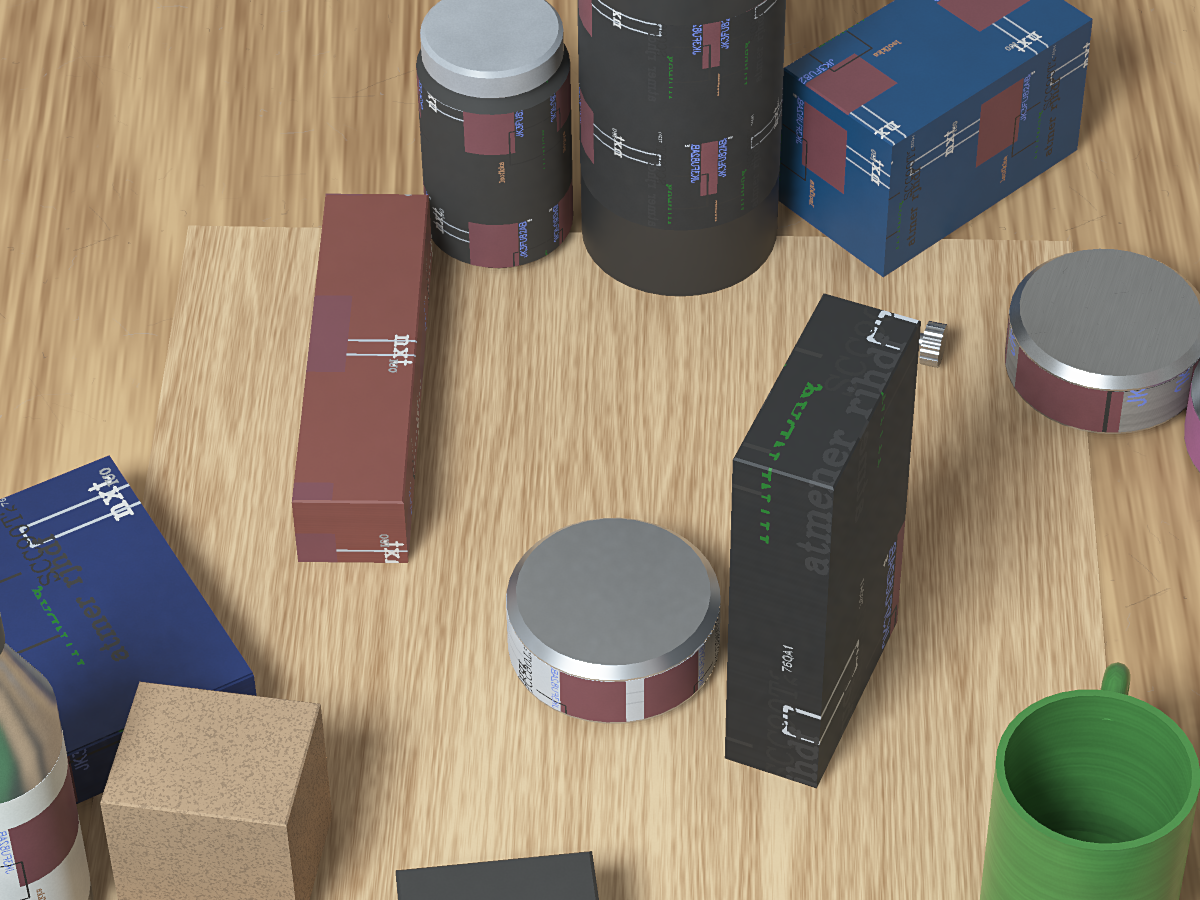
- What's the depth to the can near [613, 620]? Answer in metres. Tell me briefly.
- 1.40 m from the camera.
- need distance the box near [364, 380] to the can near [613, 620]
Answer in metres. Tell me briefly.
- They're about 0.17 m apart.
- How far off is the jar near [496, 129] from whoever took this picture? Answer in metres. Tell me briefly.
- Close to 1.52 m.
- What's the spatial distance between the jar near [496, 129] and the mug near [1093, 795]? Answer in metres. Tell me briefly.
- That's roughly 0.39 m.
